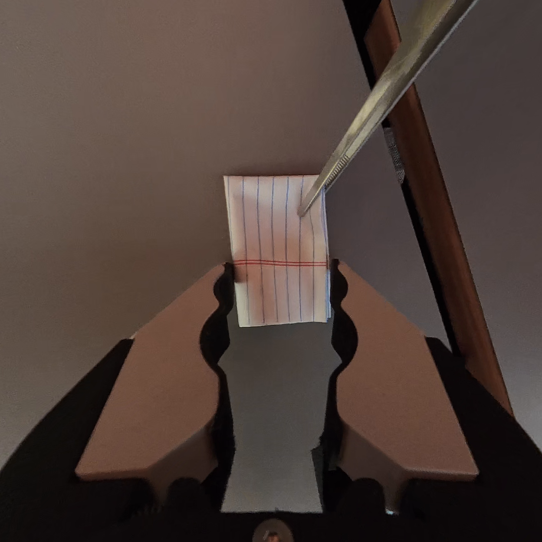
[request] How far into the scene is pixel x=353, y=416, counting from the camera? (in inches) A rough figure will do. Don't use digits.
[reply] Three inches.
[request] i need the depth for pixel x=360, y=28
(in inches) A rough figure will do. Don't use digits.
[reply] Six inches.
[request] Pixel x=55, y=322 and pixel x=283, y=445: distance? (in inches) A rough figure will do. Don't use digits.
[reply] Five inches.
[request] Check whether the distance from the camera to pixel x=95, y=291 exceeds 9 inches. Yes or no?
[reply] No.
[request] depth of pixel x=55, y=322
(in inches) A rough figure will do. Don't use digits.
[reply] Six inches.
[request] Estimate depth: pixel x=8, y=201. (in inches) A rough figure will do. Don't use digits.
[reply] Six inches.
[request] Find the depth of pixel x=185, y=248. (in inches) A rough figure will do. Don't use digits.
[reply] Six inches.
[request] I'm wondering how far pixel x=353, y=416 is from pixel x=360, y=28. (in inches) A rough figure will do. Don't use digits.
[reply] Seven inches.
